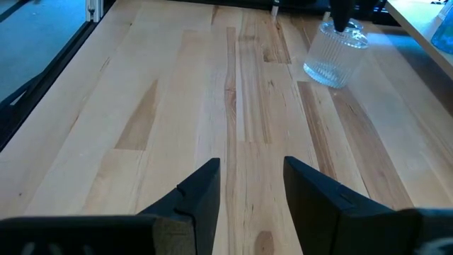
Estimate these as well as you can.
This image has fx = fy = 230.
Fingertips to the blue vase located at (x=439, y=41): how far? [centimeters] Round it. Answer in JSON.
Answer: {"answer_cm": 41}
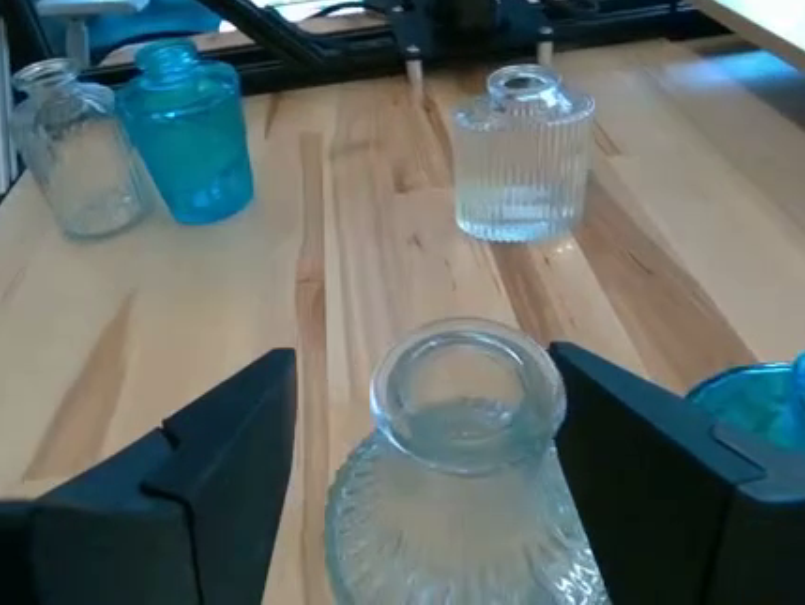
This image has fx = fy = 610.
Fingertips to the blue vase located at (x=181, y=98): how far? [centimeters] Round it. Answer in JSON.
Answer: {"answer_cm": 27}
